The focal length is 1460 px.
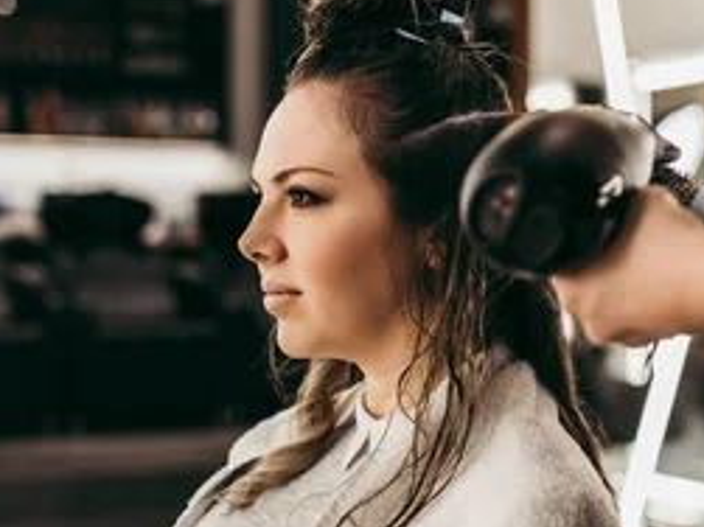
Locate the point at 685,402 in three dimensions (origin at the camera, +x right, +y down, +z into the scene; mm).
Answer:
(1433, 596, 6264)

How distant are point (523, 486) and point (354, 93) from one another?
0.45 meters

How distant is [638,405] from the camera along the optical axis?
6.13 metres

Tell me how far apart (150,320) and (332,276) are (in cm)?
542

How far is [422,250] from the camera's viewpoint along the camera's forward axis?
145cm

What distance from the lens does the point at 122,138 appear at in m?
7.73

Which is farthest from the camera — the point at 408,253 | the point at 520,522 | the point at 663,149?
the point at 408,253

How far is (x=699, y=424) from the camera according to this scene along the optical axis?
6.61 meters

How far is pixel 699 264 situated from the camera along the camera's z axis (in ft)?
2.37

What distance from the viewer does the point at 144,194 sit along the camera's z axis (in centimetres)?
757

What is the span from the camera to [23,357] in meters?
6.41

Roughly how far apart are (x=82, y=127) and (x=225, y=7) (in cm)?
105

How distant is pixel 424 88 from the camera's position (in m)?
1.47

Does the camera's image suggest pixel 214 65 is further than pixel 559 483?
Yes

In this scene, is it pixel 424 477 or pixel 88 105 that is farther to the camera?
pixel 88 105

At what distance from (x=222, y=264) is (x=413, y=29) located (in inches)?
213

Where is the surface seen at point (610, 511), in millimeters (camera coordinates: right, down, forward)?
(216, 207, 1219)

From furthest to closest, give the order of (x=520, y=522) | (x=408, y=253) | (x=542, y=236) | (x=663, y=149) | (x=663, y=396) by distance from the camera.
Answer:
(x=663, y=396)
(x=408, y=253)
(x=520, y=522)
(x=663, y=149)
(x=542, y=236)

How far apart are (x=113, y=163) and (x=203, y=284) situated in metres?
1.27

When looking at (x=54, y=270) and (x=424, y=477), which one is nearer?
(x=424, y=477)

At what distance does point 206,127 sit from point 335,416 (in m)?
6.44

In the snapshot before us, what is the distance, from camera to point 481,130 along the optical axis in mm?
920

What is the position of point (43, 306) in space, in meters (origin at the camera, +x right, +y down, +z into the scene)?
(-1.37, 0.19, 6.46)
